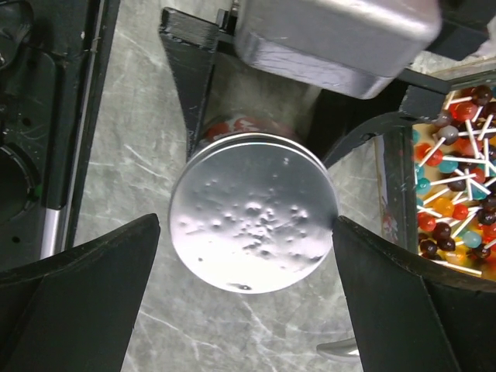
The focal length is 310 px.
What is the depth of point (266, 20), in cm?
6.3
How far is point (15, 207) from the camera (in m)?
0.215
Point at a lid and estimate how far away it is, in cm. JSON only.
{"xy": [252, 213], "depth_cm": 14.4}
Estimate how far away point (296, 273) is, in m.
0.158
